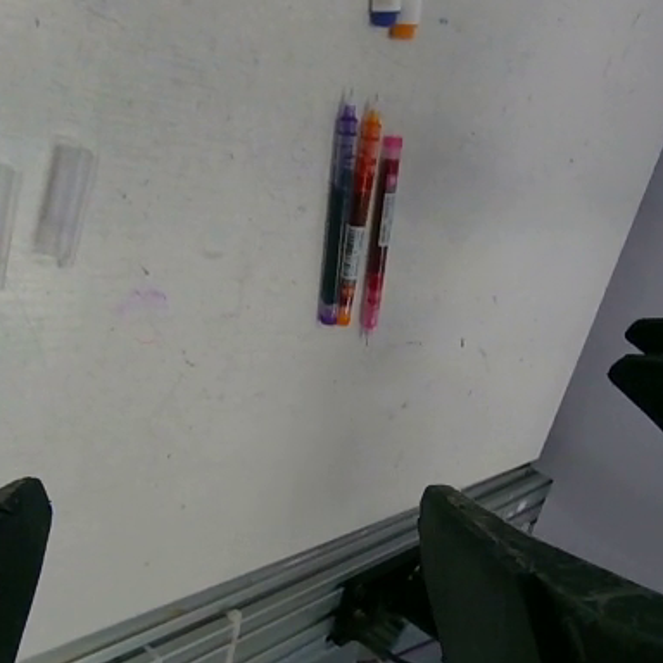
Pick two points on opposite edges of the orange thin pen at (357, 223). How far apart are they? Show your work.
Physical span ≈ 11.5 cm
Edge pixels: (342, 325), (374, 109)
Apparent span = √((374 - 342)² + (325 - 109)²) = 218 px
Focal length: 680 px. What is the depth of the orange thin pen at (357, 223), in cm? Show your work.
Distance = focal length × physical span / apparent span = 680 × 11.5 / 218 = 35.9 cm
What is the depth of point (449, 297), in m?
0.482
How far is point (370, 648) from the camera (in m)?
0.637
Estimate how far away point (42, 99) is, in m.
0.233
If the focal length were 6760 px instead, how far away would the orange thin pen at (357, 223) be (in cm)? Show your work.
Distance = focal length × physical span / apparent span = 6760 × 11.5 / 218 = 356.6 cm
